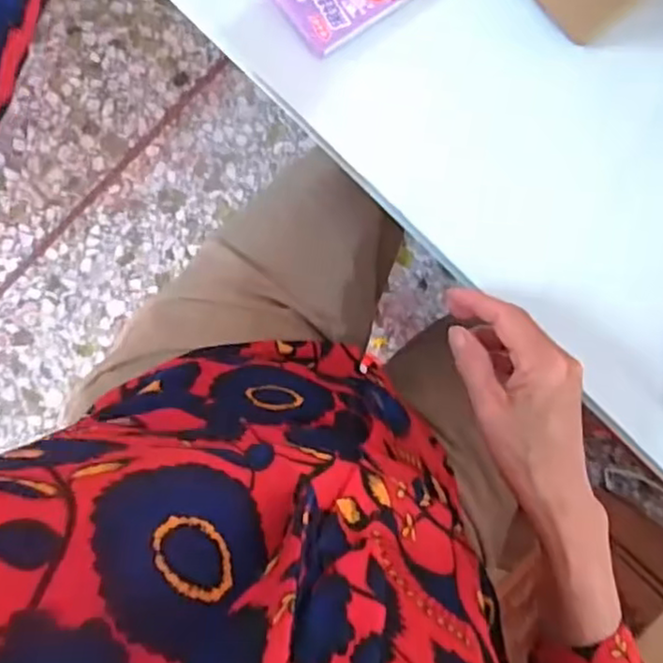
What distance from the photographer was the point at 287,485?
318 mm

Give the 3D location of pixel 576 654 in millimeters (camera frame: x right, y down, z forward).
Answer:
(136, 177, 390)

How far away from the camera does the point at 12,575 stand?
0.209 metres

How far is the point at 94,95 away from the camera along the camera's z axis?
3.438 ft

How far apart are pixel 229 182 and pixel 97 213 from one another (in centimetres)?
21.2

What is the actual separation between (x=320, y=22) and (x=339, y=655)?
0.352 metres

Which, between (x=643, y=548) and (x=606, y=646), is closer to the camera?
(x=606, y=646)

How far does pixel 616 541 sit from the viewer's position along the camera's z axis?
772 millimetres

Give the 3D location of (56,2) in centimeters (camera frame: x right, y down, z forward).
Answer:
(-43.0, -51.7, 104.3)

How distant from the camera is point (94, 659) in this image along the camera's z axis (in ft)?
0.717

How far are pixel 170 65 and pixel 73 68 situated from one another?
146mm

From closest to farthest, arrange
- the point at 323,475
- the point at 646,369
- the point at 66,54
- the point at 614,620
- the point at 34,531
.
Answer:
1. the point at 34,531
2. the point at 323,475
3. the point at 614,620
4. the point at 646,369
5. the point at 66,54

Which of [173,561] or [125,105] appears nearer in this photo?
[173,561]

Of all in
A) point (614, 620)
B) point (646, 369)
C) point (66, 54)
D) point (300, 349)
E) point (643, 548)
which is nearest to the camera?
point (614, 620)

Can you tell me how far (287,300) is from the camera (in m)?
0.578

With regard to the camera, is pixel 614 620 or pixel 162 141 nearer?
pixel 614 620

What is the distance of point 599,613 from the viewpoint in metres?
0.380

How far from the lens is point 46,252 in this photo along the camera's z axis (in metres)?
1.081

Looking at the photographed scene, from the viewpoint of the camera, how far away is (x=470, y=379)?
40.8cm

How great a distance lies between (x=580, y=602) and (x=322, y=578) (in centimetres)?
16.0

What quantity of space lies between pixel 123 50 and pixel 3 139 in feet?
0.754

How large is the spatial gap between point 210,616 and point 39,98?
0.995m

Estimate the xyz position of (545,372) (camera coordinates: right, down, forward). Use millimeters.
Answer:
(122, 22, 384)
